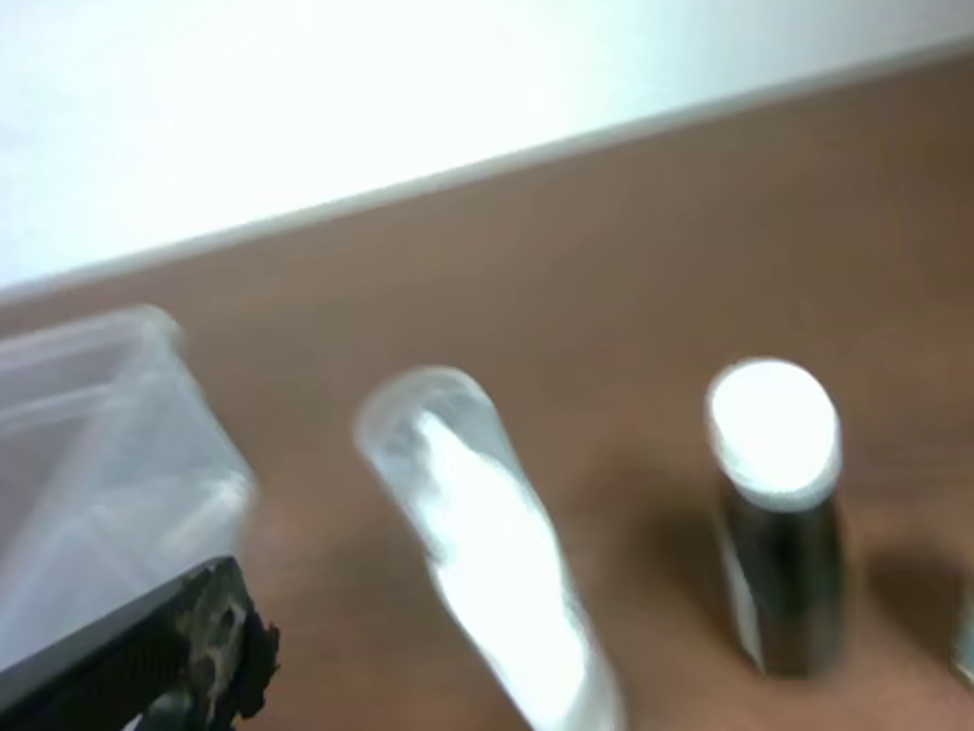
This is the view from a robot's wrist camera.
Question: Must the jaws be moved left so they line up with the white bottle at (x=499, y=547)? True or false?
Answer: true

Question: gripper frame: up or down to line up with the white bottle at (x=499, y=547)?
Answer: down

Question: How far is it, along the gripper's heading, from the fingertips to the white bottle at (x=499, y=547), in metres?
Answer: about 0.059 m

